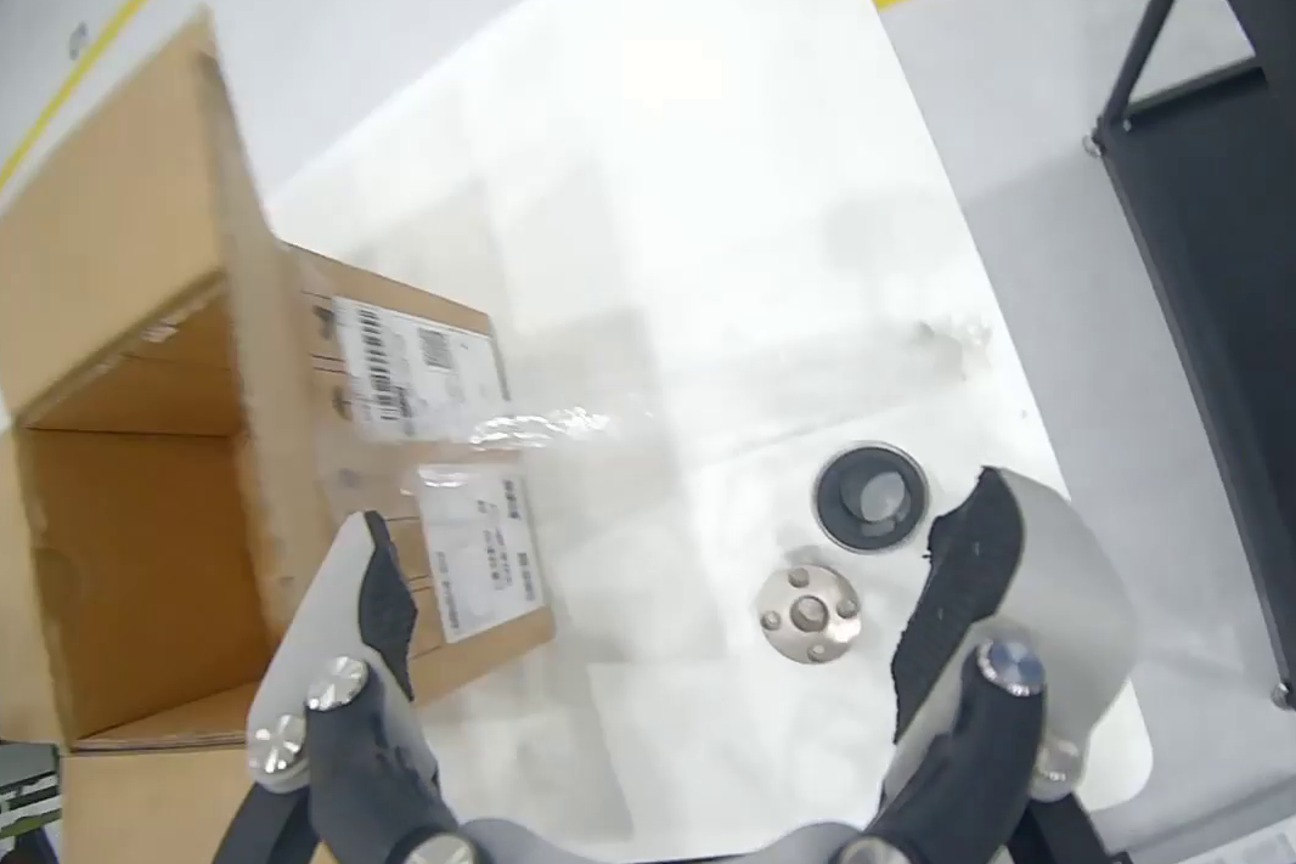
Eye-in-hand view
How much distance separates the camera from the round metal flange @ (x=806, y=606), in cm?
Maybe 32.3 cm.
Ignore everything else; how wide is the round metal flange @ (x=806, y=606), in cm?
Around 5.7 cm across.
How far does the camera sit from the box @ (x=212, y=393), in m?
Estimated at 0.406 m.
